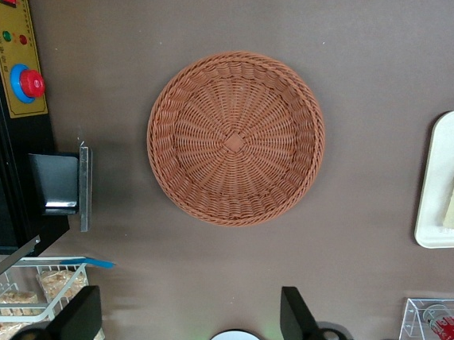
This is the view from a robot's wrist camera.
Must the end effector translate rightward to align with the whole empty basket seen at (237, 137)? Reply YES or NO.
YES
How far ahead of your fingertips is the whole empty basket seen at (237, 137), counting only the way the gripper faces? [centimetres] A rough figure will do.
40 cm
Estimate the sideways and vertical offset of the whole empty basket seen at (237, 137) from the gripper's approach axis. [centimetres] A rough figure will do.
5 cm to the right, then 9 cm up
